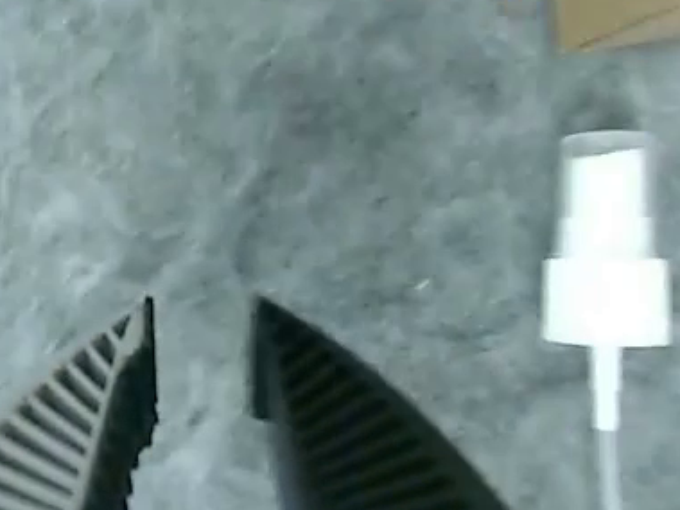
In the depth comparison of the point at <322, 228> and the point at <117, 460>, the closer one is the point at <117, 460>.
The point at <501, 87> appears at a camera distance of 16 cm.
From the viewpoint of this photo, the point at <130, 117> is 15 cm away.
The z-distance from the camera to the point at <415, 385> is 17 cm.
